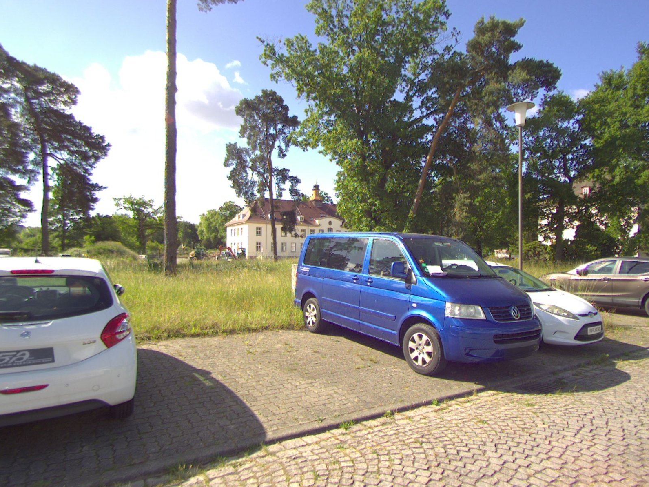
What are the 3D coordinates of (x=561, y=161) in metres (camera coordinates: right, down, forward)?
(23.57, -7.87, 40.55)

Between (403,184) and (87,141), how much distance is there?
3194 centimetres

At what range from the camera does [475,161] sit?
33.4 meters

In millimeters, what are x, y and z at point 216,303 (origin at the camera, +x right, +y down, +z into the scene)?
(-2422, 1294, 8975)

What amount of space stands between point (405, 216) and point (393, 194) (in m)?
7.84

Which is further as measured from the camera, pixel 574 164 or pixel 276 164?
pixel 276 164

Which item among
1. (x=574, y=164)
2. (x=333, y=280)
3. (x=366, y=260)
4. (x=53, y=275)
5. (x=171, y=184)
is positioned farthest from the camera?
(x=574, y=164)

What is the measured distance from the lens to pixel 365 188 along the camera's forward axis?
37948mm

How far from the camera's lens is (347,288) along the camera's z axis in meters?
6.84

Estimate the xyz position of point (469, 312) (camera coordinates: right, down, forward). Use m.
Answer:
(1.89, 0.86, 5.26)

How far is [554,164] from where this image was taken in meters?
41.1

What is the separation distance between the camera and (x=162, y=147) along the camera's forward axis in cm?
1580

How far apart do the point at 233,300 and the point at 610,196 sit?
44673mm

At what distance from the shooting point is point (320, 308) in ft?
25.4

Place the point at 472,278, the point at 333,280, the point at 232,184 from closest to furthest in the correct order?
the point at 472,278, the point at 333,280, the point at 232,184

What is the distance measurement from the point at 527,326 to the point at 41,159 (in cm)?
4405

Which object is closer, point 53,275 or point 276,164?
point 53,275

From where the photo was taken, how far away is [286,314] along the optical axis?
8.55 meters

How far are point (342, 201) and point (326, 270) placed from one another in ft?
108

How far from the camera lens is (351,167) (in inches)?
1473

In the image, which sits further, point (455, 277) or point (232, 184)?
point (232, 184)

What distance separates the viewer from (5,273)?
335 centimetres

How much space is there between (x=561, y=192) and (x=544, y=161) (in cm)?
1174
